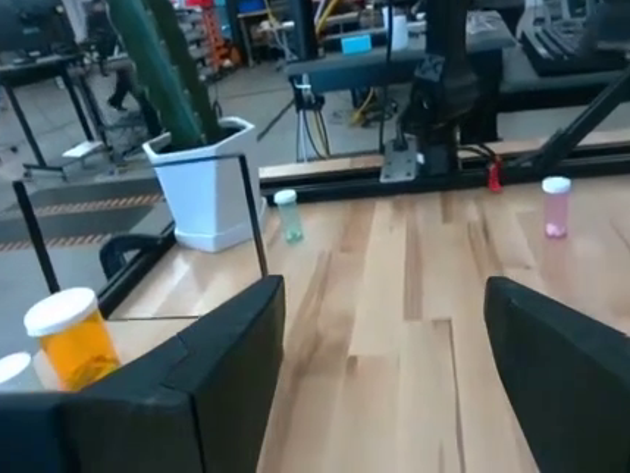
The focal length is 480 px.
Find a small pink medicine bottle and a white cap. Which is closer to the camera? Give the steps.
Small pink medicine bottle: pixel (555, 185), depth ≈ 49.8 cm
White cap: pixel (63, 309), depth ≈ 32.3 cm
Compare the depths: 32.3 < 49.8
Closer to the camera: white cap
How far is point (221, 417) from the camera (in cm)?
6.6
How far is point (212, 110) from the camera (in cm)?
60.5
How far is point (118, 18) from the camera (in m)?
0.518
